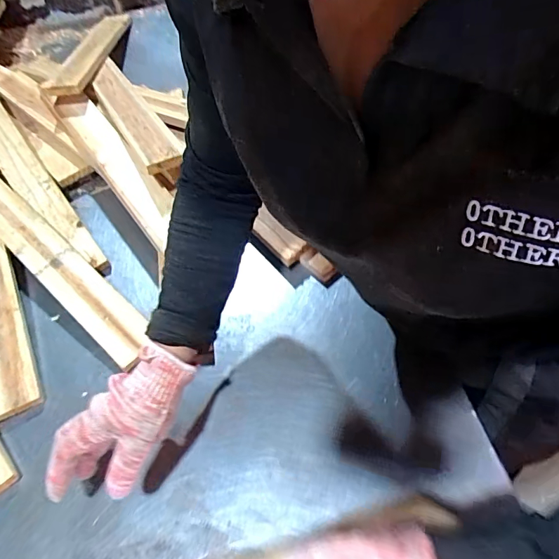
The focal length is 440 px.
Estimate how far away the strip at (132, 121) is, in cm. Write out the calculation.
Edge pixels: (100, 69), (180, 162)
True span ≈ 19.5 cm
Apparent span = √((180 − 100)² + (162 − 69)²) = 123 px
Depth = focal length × true span ÷ apparent span = 440 × 19.5 ÷ 123 = 69.8 cm
